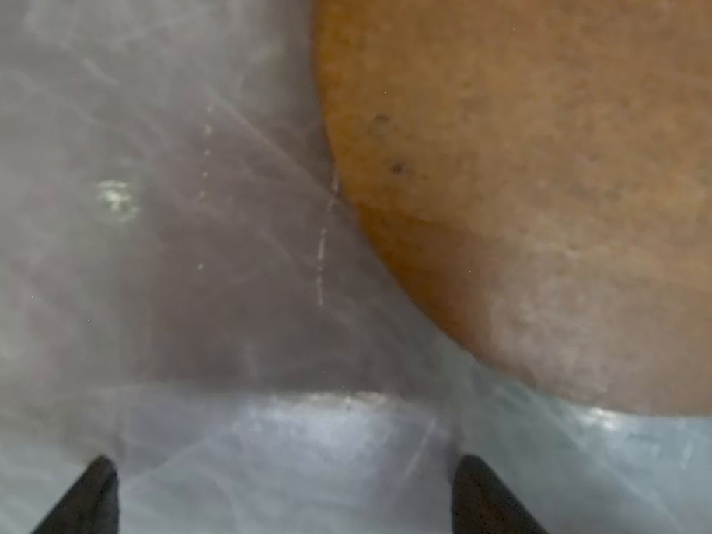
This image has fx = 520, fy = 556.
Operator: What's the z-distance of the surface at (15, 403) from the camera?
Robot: 0.09 m
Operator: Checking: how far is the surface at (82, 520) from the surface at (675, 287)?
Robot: 0.09 m
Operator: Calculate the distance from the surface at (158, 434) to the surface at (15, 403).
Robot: 0.03 m
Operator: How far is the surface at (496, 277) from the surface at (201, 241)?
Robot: 0.05 m
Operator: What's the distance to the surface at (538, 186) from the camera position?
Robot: 0.08 m
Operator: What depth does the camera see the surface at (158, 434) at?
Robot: 0.10 m
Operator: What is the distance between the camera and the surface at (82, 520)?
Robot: 0.08 m
